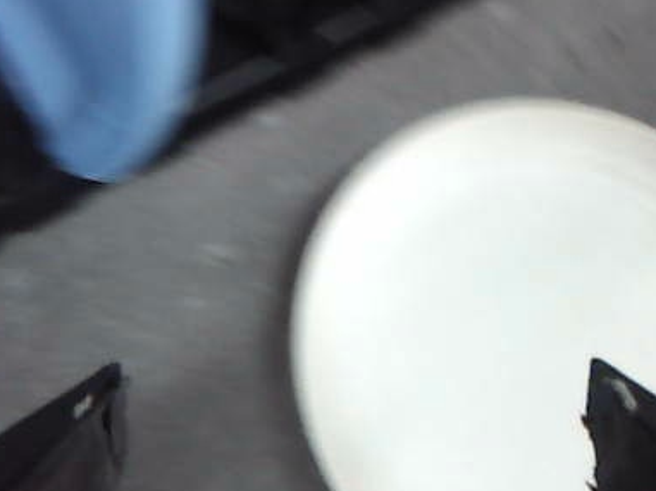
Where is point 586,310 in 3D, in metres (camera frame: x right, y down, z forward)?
(0.106, 0.027, 0.320)

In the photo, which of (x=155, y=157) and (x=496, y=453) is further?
(x=155, y=157)

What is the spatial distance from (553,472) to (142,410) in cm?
15.6

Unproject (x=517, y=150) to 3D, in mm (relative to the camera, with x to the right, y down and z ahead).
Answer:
(81, -41, 331)

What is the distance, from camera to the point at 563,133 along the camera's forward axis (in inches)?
13.03

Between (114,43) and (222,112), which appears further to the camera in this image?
(222,112)

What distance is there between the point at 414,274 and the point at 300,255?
4.8 cm

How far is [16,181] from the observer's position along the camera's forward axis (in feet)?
1.006

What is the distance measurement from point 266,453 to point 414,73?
0.182 metres

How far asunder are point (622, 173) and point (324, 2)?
0.480 ft

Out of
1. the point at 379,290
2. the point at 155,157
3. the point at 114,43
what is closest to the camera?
the point at 114,43

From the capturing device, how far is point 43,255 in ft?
1.059

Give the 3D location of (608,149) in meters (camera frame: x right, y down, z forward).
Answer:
(0.121, -0.041, 0.331)

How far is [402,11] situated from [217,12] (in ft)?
0.271

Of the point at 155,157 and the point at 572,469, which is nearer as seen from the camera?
the point at 572,469

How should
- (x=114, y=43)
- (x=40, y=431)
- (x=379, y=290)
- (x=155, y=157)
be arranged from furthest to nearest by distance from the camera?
1. (x=155, y=157)
2. (x=379, y=290)
3. (x=114, y=43)
4. (x=40, y=431)

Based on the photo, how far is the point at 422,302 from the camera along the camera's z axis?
1.039ft

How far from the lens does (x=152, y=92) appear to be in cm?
23.1

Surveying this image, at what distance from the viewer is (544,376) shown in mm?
309

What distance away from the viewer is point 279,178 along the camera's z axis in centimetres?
34.1

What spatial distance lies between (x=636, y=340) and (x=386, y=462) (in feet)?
0.376

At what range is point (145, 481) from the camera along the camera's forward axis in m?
0.293

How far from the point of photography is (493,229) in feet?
1.078
